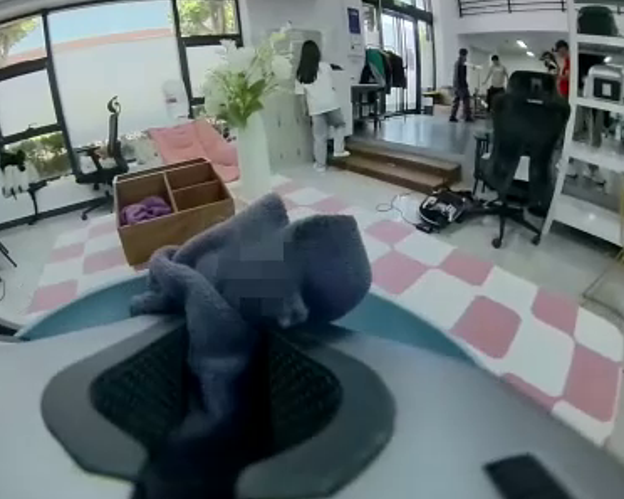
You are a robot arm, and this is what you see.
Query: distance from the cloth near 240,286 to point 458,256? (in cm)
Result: 38.6
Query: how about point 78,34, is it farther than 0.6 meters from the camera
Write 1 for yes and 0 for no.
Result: 1
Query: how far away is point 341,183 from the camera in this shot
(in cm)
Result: 285.3
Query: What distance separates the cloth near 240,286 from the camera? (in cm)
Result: 8.7
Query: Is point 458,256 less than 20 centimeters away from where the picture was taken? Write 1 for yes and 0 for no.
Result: 0
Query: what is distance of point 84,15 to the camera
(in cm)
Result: 129.3
